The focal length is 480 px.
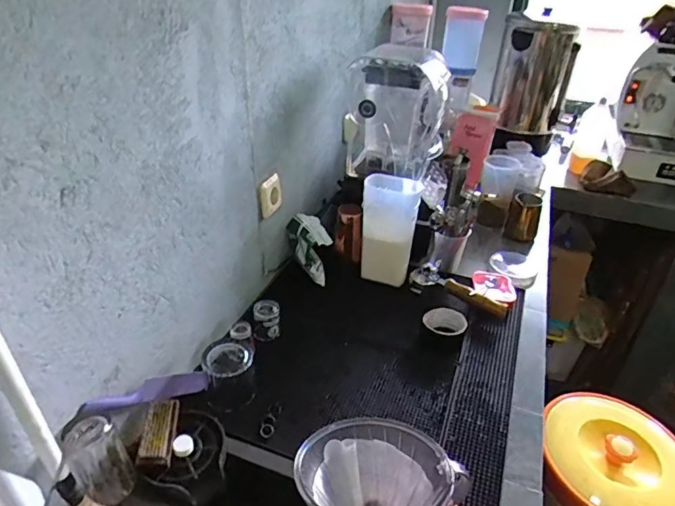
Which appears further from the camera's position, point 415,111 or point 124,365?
point 415,111

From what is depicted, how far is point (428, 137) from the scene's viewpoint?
111.8cm

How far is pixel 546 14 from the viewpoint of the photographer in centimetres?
140.7

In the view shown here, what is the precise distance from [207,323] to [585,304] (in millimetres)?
1639

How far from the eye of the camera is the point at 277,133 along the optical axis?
971 mm

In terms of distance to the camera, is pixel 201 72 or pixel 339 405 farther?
pixel 339 405

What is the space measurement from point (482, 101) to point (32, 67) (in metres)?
1.692

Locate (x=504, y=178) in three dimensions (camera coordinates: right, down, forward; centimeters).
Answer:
(46.3, -20.6, 132.2)

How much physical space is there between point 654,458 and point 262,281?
848 mm

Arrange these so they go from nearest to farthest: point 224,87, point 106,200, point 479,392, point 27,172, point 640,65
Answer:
point 27,172 → point 106,200 → point 224,87 → point 479,392 → point 640,65

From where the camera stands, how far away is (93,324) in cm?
61.7

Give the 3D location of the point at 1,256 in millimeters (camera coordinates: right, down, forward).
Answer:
(-334, 4, 473)

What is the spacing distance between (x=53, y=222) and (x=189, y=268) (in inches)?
11.12

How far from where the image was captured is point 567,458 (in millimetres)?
890

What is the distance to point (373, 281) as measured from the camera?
1118 millimetres

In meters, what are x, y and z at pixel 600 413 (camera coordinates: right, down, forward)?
(0.556, 0.339, 1.004)

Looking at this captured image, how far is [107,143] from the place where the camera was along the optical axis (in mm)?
564

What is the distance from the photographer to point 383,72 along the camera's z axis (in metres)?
1.055

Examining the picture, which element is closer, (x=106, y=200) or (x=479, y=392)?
(x=106, y=200)

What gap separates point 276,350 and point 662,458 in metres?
0.773

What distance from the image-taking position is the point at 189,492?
665 mm

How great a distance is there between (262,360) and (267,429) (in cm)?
13.8

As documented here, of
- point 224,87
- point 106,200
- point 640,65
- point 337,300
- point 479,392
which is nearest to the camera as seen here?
point 106,200
